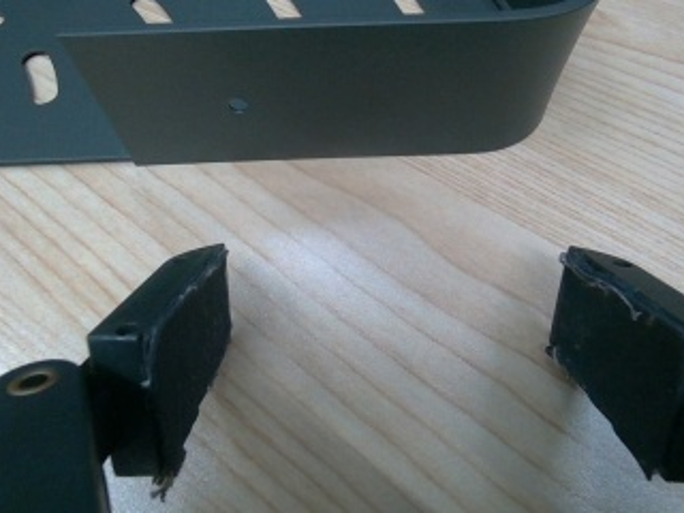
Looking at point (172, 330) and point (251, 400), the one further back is point (251, 400).
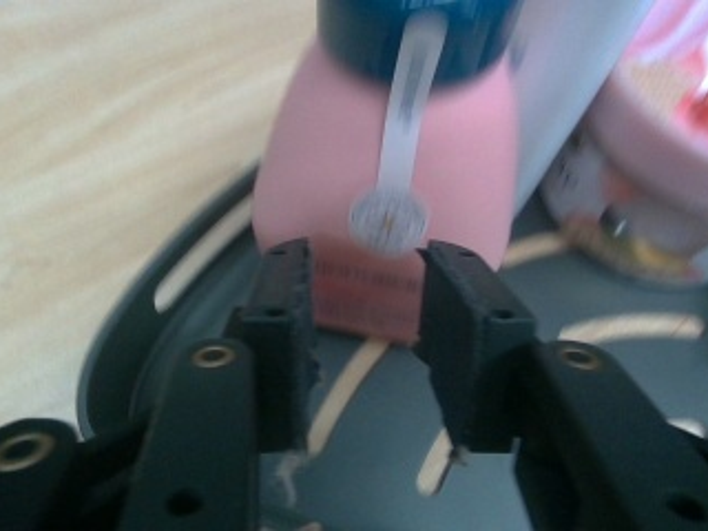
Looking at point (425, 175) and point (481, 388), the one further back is point (425, 175).
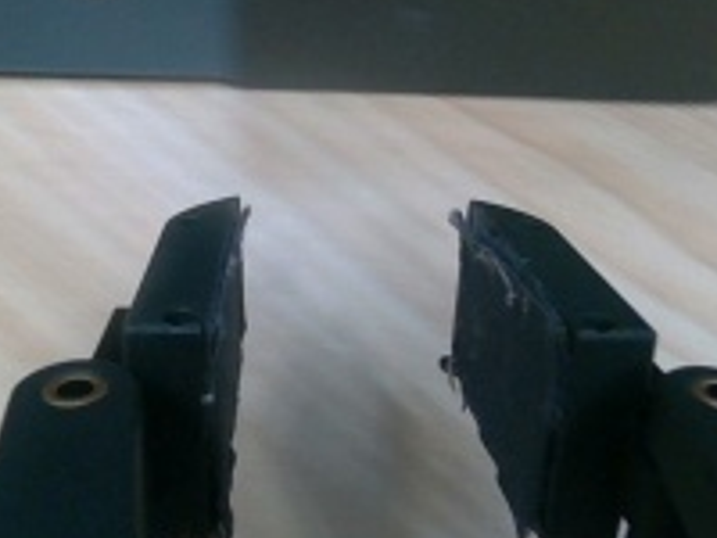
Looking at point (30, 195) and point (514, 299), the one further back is point (30, 195).
